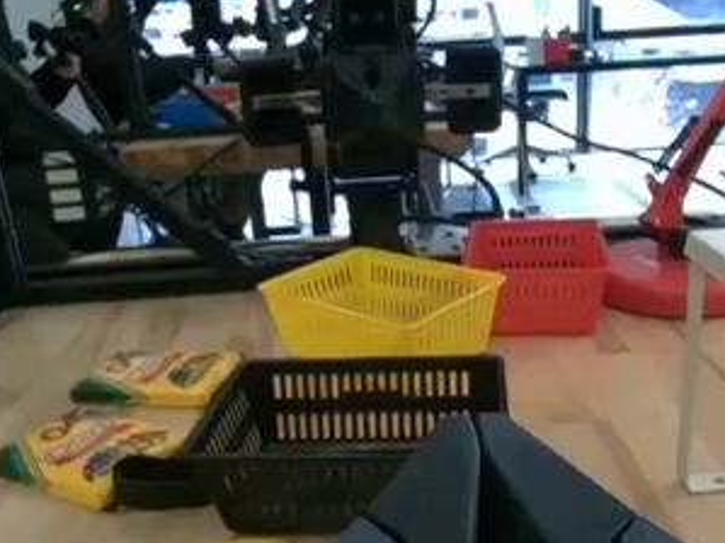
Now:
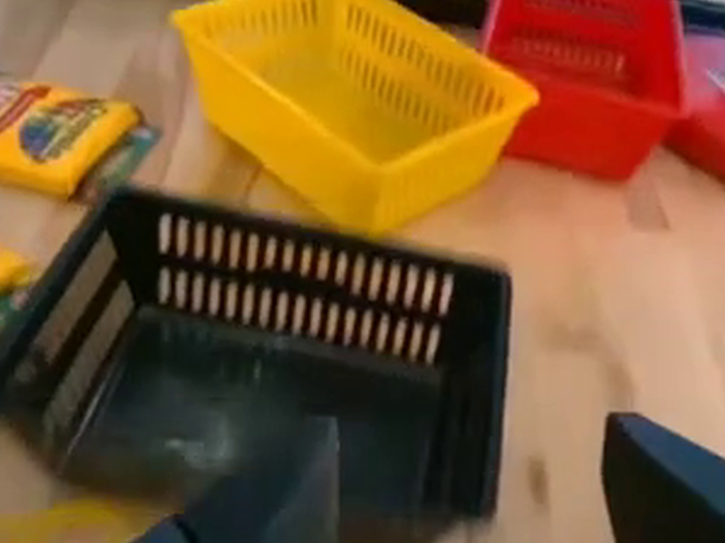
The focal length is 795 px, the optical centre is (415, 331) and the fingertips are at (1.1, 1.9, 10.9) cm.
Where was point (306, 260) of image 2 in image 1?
[370, 382]
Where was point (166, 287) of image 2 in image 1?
[281, 426]
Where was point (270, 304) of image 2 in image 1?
[352, 421]
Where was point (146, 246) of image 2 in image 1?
[267, 396]
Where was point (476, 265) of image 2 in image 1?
[479, 355]
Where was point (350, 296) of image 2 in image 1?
[404, 400]
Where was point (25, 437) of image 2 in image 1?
[211, 506]
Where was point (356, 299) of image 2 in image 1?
[408, 400]
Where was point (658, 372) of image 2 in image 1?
[632, 419]
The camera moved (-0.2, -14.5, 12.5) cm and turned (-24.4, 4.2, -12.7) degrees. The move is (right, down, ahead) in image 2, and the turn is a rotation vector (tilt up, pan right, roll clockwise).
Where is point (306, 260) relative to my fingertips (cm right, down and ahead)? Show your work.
In image 1: (370, 382)
Lens distortion: small
Corrected for the turn = (370, 382) rotated by (24.4, -4.2, 12.7) degrees = (335, 13)
Disparity in y = 13 - 260 = -247 px
Pixels from centre = 13 - 331 = -318 px
Depth = (focal length * move down - pixels from centre * move ahead) / disparity = (795 * (-14.5) - (-318) * 12.5) / (-247) = (-11527.5 - (-3975)) / (-247) = -7552.5 / (-247) = 30.6 cm
Right of the camera = (x - centre x) * depth / focal length = (306 - 415) * 30.6 / 795 = -4.2 cm
Down from the camera = (y - centre y) * depth / focal length = (260 - 331) * 30.6 / 795 = -2.7 cm
From the fingertips = (right, down, depth) - fingertips = (-4.2, -2.7, 30.6) - (1.1, 1.9, 10.9) = (-5.3, -4.6, 19.7) cm
Between the fingers? no
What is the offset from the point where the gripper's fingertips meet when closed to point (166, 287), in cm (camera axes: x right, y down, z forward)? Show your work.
In image 1: (281, 426)
Lens distortion: small
Corrected for the turn = (281, 426) rotated by (24.4, -4.2, 12.7) degrees = (232, 39)
Disparity in y = 39 - 287 = -248 px
Pixels from centre = 39 - 331 = -292 px
Depth = (focal length * move down - pixels from centre * move ahead) / disparity = (795 * (-14.5) - (-292) * 12.5) / (-248) = (-11527.5 - (-3650)) / (-248) = -7877.5 / (-248) = 31.8 cm
Right of the camera = (x - centre x) * depth / focal length = (166 - 415) * 31.8 / 795 = -10.0 cm
Down from the camera = (y - centre y) * depth / focal length = (287 - 331) * 31.8 / 795 = -1.8 cm
From the fingertips = (right, down, depth) - fingertips = (-10.0, -1.8, 31.8) - (1.1, 1.9, 10.9) = (-11.1, -3.7, 20.9) cm
Between the fingers? no
